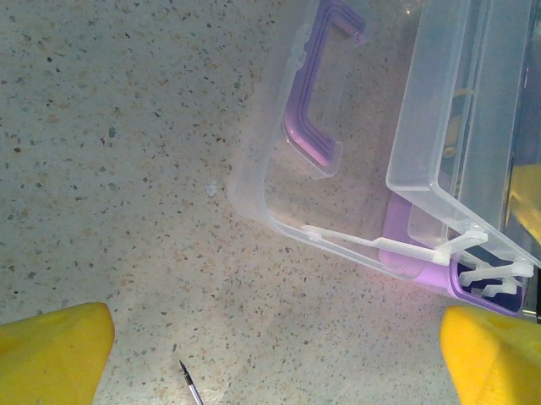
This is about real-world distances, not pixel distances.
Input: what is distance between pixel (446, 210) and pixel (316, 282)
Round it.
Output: 14 cm.
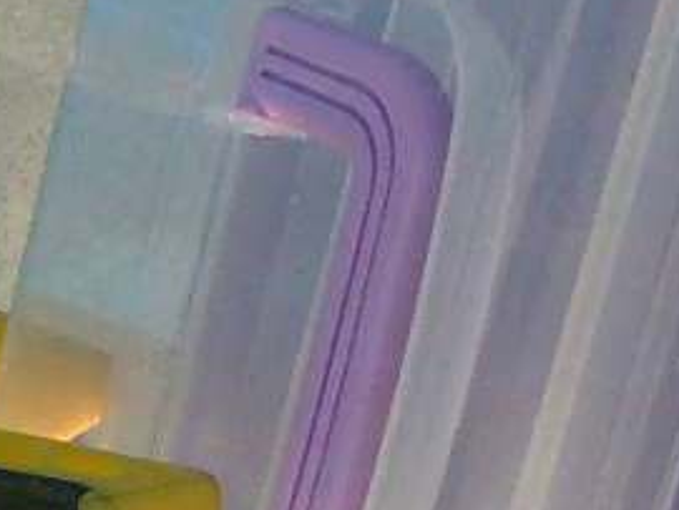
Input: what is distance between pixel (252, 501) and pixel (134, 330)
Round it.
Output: 4 cm.
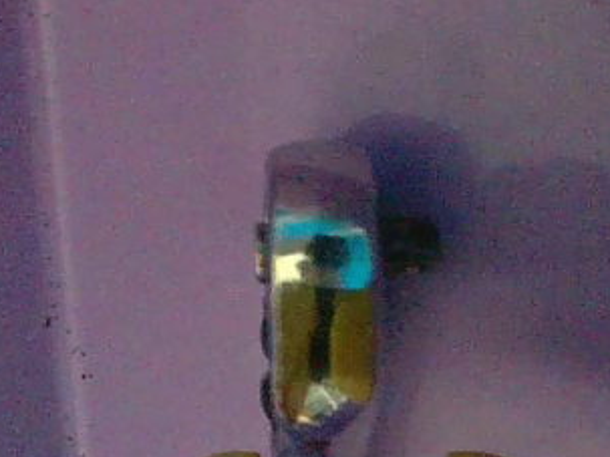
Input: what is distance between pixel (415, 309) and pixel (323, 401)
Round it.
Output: 3 cm.
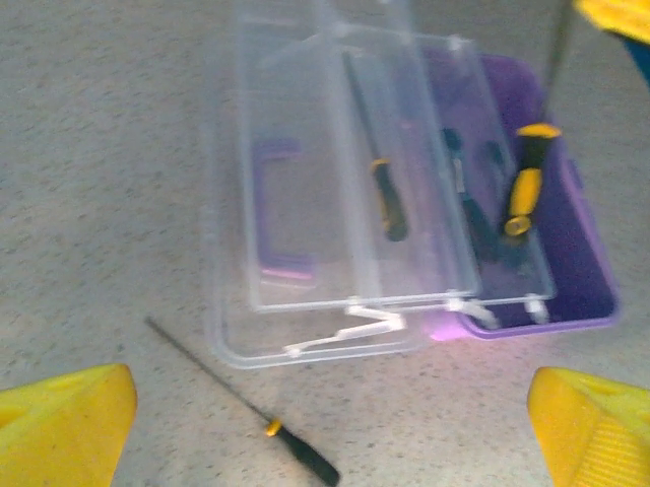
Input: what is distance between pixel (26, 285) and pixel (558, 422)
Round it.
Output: 32 cm.
